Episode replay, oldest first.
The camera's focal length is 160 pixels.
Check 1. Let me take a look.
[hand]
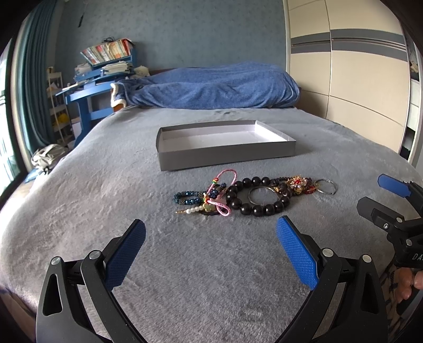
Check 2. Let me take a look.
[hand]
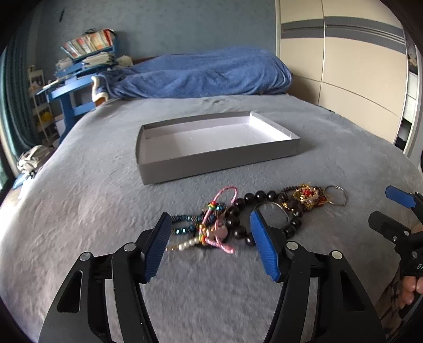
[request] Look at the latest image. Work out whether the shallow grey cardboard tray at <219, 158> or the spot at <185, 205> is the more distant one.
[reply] the shallow grey cardboard tray at <219, 158>
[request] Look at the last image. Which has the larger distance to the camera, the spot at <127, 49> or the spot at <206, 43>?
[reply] the spot at <206, 43>
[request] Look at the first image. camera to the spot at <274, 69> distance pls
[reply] 103.4 centimetres
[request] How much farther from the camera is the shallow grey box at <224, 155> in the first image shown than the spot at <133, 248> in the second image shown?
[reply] 22.3 centimetres
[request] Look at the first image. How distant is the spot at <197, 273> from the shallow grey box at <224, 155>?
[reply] 21.1 centimetres
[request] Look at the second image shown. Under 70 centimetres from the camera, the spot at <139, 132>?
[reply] yep
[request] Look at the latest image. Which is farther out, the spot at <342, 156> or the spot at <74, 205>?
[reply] the spot at <342, 156>
